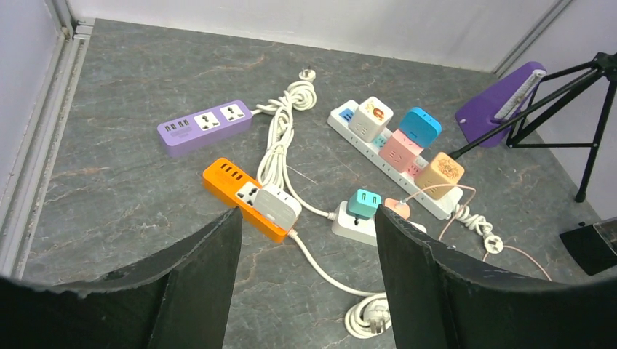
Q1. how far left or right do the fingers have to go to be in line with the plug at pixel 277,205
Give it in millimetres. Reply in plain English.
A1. I need to move sideways to line up with the plug at pixel 277,205, and the move is 47 millimetres left.

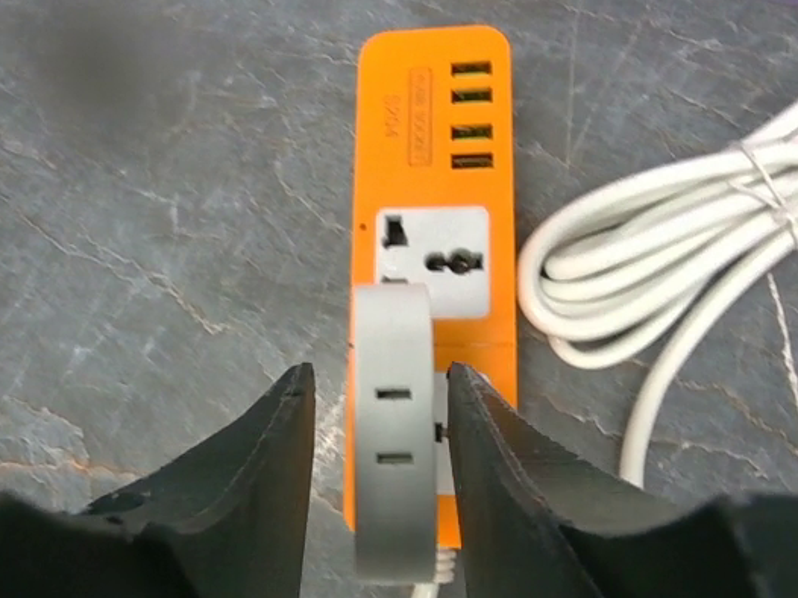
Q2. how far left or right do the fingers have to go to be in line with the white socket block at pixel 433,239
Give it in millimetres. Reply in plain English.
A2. I need to move sideways to line up with the white socket block at pixel 433,239, and the move is 14 millimetres right.

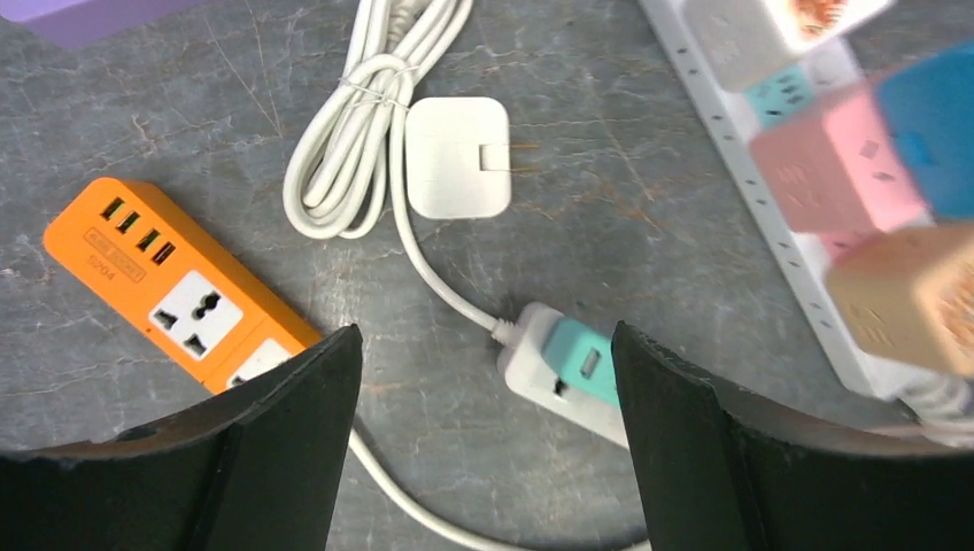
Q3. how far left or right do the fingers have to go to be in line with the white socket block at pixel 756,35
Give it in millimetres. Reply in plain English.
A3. I need to move sideways to line up with the white socket block at pixel 756,35, and the move is 119 millimetres right.

